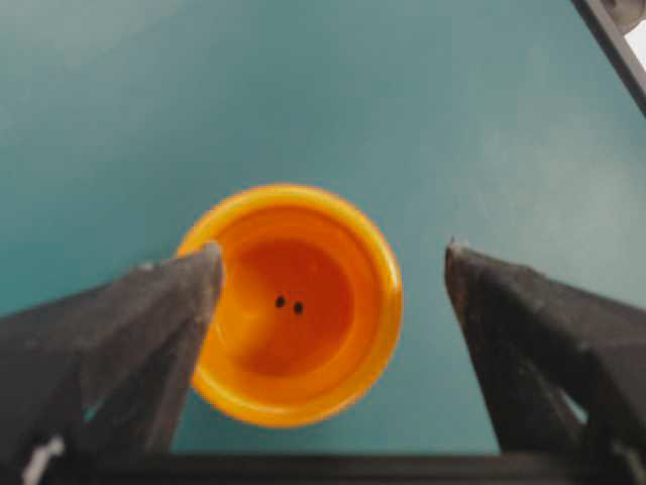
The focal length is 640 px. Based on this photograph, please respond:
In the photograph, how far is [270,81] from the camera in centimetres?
23.7

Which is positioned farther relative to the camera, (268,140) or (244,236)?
(268,140)

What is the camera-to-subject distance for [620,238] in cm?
23.8

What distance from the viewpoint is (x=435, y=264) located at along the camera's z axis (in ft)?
0.76

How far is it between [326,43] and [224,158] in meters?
0.06

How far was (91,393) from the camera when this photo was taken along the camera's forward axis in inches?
3.29

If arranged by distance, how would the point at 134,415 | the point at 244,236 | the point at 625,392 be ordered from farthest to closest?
1. the point at 244,236
2. the point at 134,415
3. the point at 625,392

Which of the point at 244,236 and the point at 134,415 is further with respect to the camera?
the point at 244,236

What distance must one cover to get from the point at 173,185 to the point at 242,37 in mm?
62

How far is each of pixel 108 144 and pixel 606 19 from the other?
0.650ft

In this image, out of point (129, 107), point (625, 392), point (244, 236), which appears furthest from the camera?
point (129, 107)

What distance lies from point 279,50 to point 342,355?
11.7 cm

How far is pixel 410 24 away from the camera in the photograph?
9.67 inches

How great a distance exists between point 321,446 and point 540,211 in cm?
11.6

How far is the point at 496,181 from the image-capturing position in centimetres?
23.7

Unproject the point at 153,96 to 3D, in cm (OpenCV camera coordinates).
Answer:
(-5.7, -5.1, 23.3)

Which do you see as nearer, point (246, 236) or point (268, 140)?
point (246, 236)

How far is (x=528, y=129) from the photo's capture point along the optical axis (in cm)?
24.2

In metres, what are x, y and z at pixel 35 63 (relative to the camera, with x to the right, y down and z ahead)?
(-0.100, -0.064, 0.232)

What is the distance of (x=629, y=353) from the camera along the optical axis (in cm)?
8.3

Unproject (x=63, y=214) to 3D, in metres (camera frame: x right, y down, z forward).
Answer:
(-0.087, -0.008, 0.224)

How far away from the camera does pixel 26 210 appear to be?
223 millimetres

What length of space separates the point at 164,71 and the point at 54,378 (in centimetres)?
17.8
